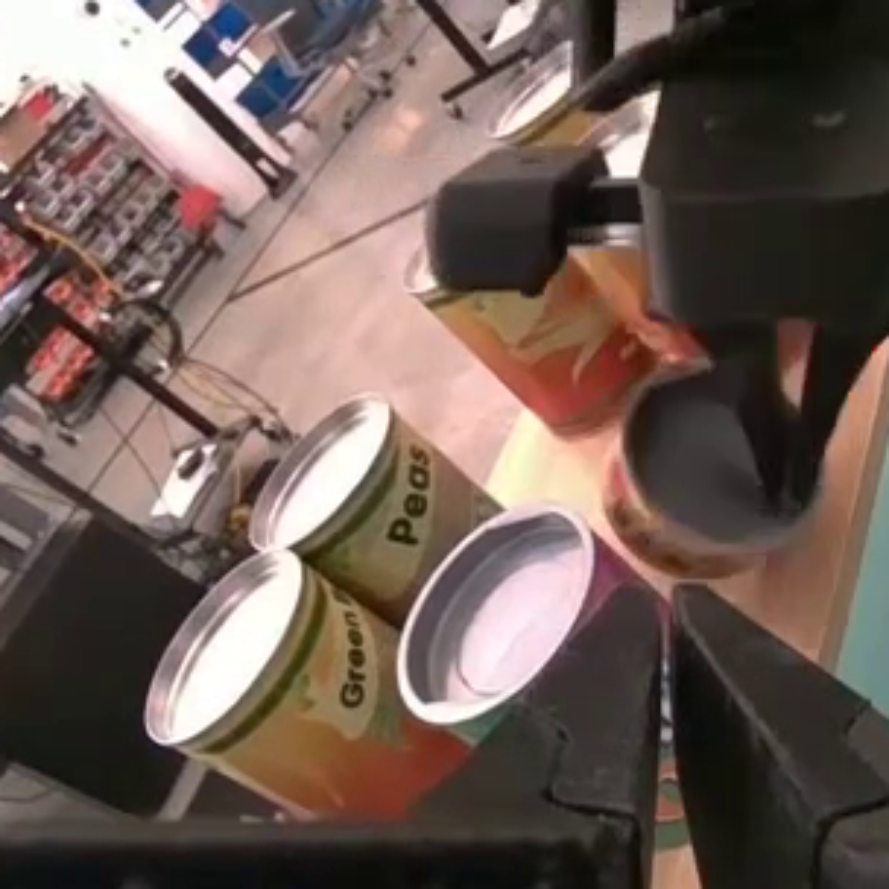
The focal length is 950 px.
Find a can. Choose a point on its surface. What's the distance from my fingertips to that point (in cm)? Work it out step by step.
Where the fingertips would meet: pixel (663, 625), depth ≈ 11.0 cm
Can: pixel (270, 700), depth ≈ 26.6 cm
Forward = object depth − fingertip depth = 26.6 − 11.0 = 15.6 cm
Right of the fingertips ≈ -9.6 cm
Down from the fingertips ≈ 4.9 cm
Total distance = √(forward² + right² + down²) = √(15.6² + (-9.6)² + 4.9²) = 19.0 cm
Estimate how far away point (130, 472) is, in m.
3.762
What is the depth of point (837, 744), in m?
0.068
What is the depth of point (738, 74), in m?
0.193
